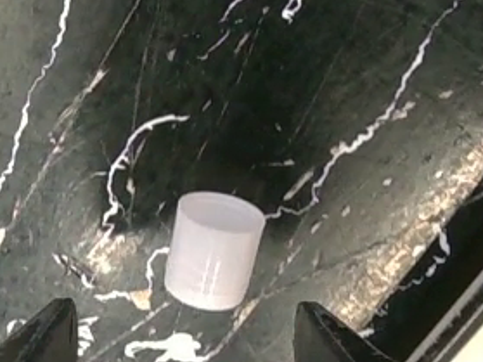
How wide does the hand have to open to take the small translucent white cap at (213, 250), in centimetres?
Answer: 2.0
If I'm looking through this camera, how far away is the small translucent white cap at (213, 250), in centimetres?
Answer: 14.9
